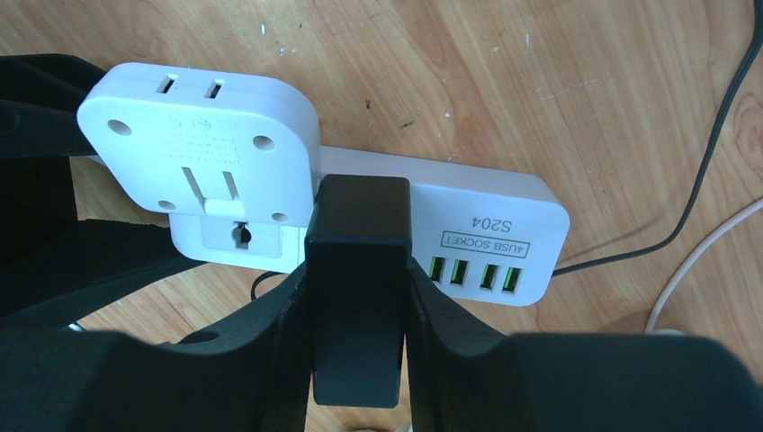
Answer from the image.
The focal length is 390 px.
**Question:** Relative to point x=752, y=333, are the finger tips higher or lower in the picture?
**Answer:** higher

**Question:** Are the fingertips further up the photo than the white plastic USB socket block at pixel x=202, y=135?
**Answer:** no

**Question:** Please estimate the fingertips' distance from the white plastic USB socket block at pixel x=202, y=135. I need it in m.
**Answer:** about 0.073 meters

